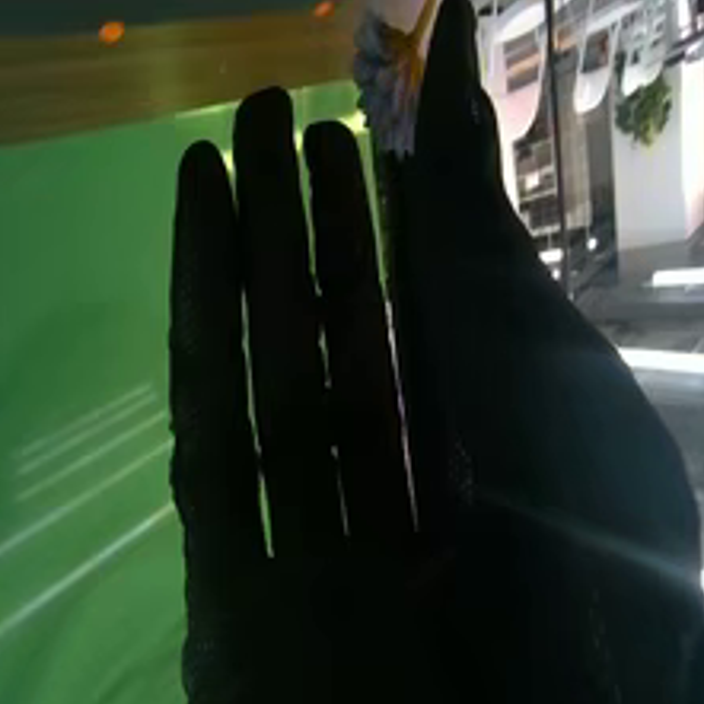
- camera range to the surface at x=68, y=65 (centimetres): 23.7
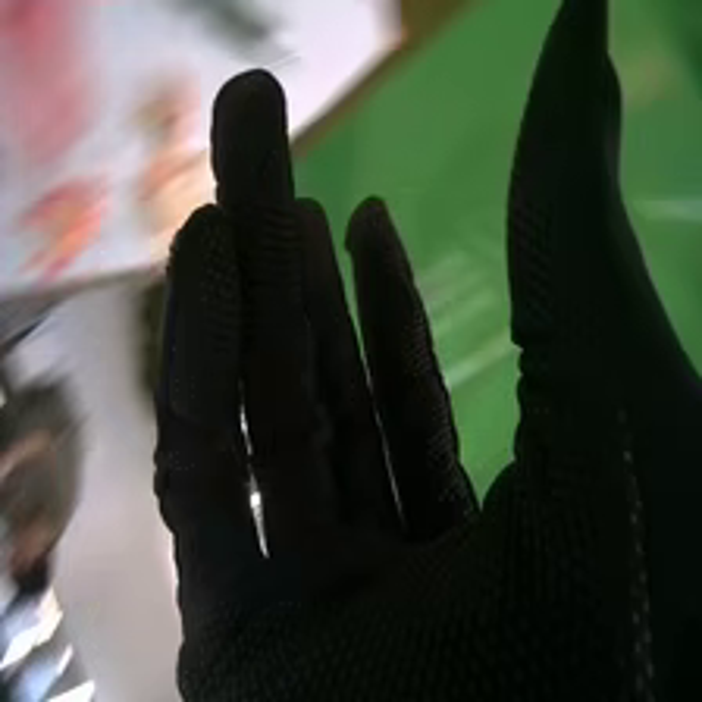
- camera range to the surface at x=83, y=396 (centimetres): 253.7
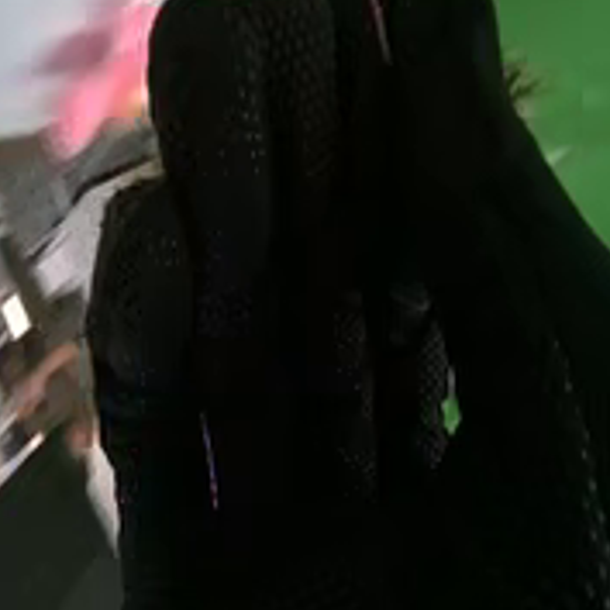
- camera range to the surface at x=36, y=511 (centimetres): 67.5
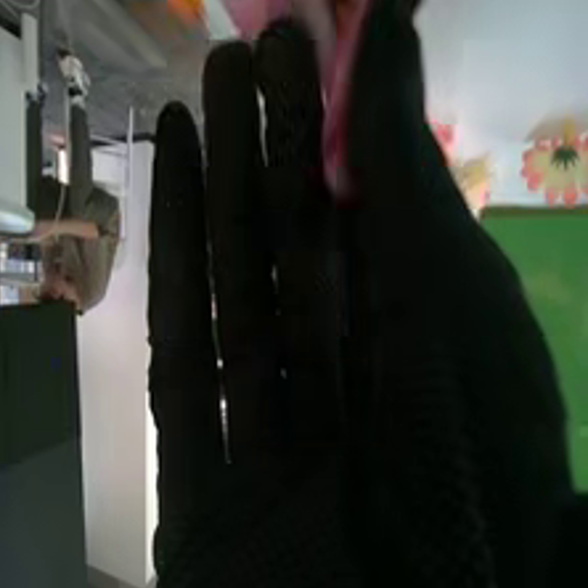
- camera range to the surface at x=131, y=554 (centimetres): 267.1
